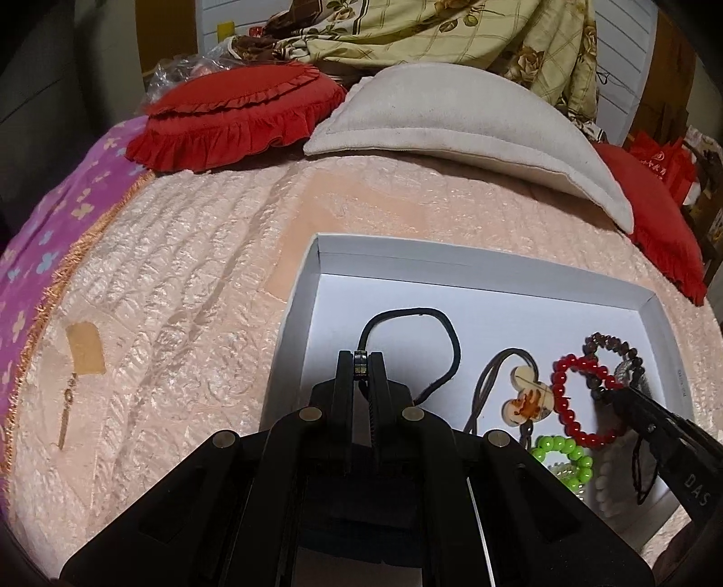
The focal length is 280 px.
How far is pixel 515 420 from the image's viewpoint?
4.77 inches

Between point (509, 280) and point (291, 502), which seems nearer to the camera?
point (291, 502)

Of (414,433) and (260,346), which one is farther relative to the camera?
(260,346)

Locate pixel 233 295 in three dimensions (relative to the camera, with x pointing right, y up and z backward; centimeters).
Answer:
(-7.5, 0.0, -15.6)

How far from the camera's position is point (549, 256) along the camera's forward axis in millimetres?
211

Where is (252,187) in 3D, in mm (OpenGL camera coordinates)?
(-100, 105, -239)

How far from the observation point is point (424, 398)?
136mm

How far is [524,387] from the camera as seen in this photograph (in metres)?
0.13

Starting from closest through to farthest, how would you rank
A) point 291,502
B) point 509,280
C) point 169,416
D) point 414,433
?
point 291,502
point 414,433
point 169,416
point 509,280

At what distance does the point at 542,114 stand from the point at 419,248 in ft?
0.90

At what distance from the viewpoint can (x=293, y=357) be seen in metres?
0.13

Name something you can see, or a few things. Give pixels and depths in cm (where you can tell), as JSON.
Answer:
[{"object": "red bead bracelet", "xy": [562, 401]}, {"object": "purple flowered sheet", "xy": [45, 216]}, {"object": "card", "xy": [86, 348]}, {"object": "floral quilt", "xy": [429, 32]}, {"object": "grey-white pillow", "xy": [452, 118], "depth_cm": 23.5}, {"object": "white shallow box", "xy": [298, 297], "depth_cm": 13.7}]

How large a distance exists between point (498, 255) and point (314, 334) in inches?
4.81

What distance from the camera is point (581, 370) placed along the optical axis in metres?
0.14

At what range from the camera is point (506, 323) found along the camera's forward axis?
16.6 cm

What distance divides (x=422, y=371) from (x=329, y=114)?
299mm

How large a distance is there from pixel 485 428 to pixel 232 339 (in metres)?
0.14

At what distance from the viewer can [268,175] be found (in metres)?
0.25
